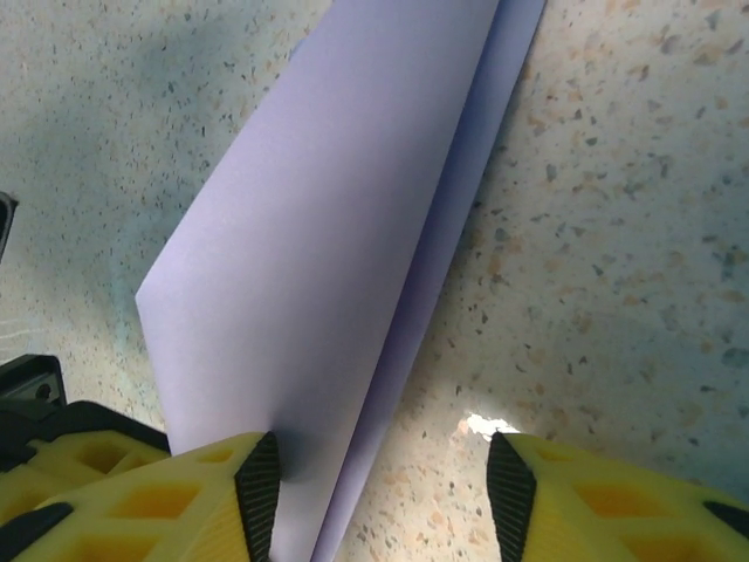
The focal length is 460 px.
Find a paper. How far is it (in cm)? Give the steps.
Pixel: (272, 293)
Endpoints: (196, 198), (438, 292)
Span in pixels = √((438 - 196)² + (292 - 198)²) = 260 px
Physical span ≈ 5.5 cm
Depth = focal length · physical span / span in pixels = 460 · 5.5 / 260 = 9.7 cm
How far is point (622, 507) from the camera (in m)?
0.07
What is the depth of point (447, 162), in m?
0.10
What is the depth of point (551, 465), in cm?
7.4
